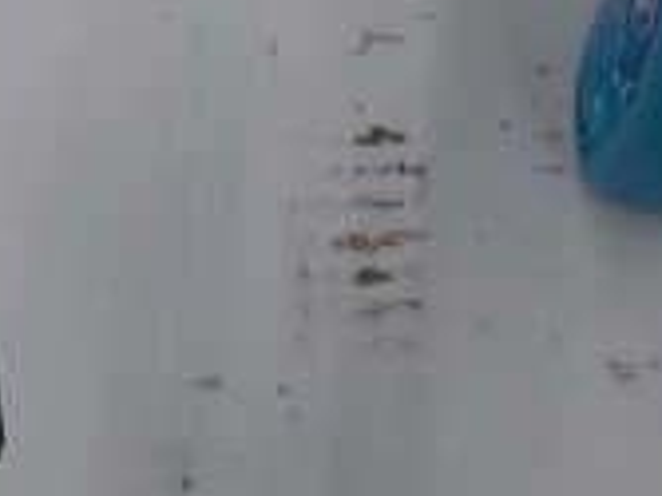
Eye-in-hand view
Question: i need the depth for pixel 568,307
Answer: I'd estimate 26.1 centimetres.

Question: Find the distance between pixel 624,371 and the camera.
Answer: 25.7 centimetres.

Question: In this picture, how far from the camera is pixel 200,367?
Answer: I'd estimate 26.7 centimetres.

